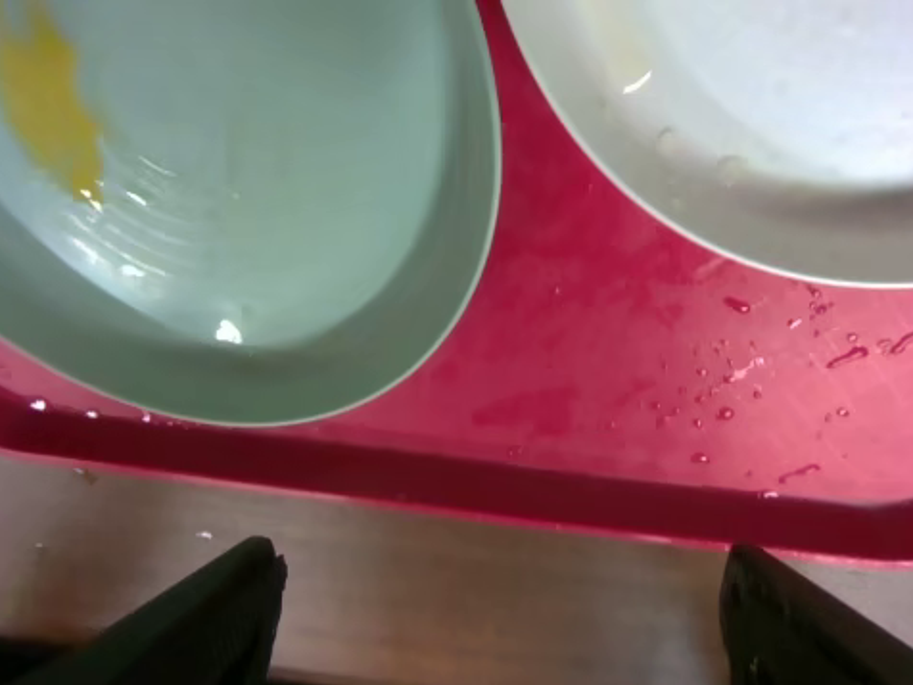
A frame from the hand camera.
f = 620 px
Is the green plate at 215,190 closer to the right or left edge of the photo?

Left

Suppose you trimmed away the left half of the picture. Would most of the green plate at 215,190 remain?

No

